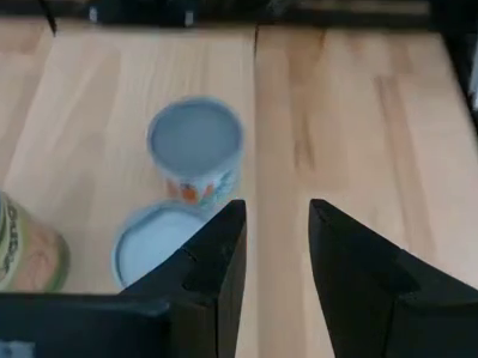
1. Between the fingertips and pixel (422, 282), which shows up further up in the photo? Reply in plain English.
The fingertips are further up in the photo.
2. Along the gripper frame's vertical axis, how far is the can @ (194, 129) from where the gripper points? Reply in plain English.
Go 26 mm down.
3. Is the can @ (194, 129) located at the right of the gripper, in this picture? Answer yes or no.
No
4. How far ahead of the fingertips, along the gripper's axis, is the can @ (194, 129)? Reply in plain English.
About 163 mm, forward only.
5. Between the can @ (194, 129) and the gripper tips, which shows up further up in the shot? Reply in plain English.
In the shot, the can @ (194, 129) appears further up.
